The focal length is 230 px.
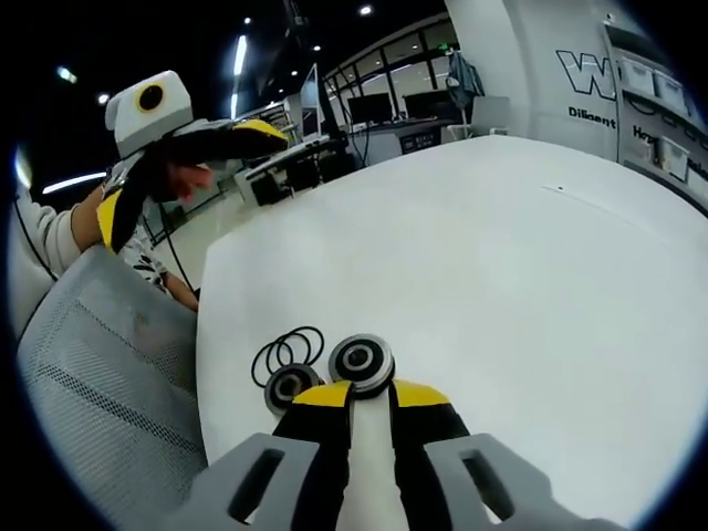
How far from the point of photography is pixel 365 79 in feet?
10.314

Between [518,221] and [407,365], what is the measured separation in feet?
0.762

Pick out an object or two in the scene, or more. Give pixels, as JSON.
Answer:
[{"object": "mesh chair", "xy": [101, 377]}]

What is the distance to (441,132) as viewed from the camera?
1914mm

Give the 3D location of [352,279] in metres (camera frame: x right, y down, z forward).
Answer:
(-0.012, 0.007, 0.238)

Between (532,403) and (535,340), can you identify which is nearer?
(532,403)

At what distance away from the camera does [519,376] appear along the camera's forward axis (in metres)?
0.115

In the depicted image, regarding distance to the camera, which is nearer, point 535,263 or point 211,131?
point 211,131

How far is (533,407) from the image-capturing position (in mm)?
96

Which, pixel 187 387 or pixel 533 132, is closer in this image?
pixel 187 387

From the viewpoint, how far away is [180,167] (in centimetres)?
15.6

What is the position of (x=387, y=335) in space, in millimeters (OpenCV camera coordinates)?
(18, 48, 173)

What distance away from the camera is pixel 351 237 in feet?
1.017

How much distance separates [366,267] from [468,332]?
0.421ft

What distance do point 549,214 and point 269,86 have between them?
0.964 metres

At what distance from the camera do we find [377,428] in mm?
118

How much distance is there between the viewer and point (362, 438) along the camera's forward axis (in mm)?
114

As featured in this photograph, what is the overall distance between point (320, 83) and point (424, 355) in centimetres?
73.5
